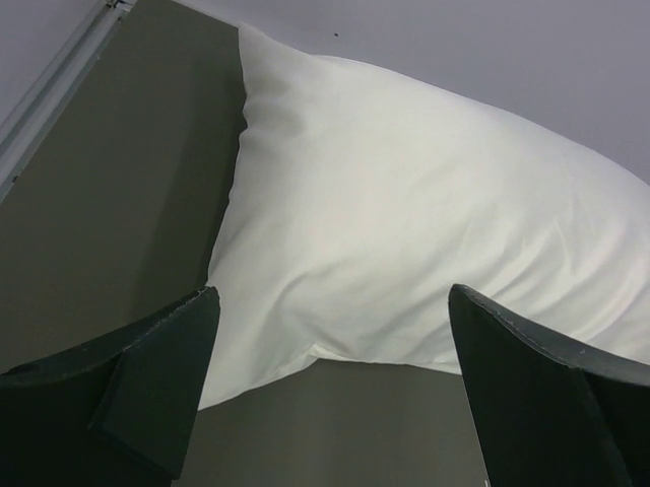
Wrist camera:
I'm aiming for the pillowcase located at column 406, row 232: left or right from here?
right
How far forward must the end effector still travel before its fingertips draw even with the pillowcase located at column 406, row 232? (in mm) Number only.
133
